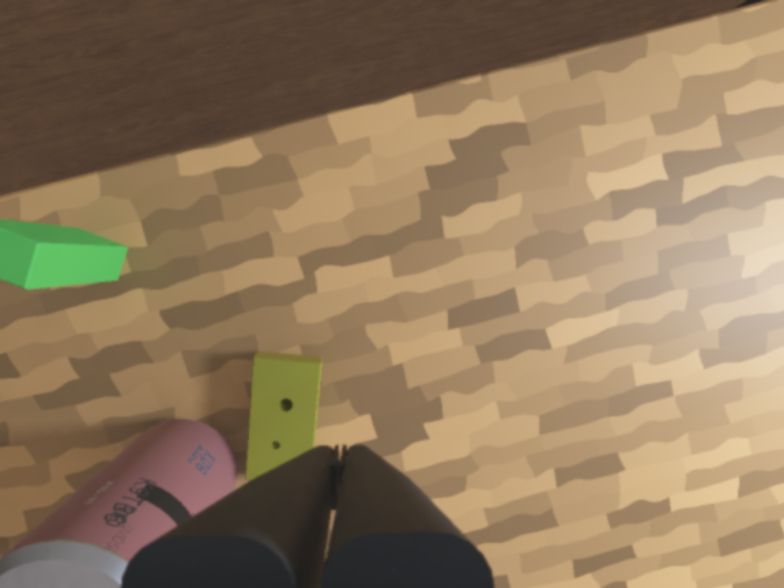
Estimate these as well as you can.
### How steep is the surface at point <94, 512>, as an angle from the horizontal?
90°

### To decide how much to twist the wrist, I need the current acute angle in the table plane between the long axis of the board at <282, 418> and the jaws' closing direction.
83°

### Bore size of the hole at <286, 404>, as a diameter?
8 millimetres

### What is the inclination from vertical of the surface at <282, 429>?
90°

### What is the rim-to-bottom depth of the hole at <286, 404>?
12 millimetres

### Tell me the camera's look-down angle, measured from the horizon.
82°

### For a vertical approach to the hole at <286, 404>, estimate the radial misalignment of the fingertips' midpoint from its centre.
38 millimetres

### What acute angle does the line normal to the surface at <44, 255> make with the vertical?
89°

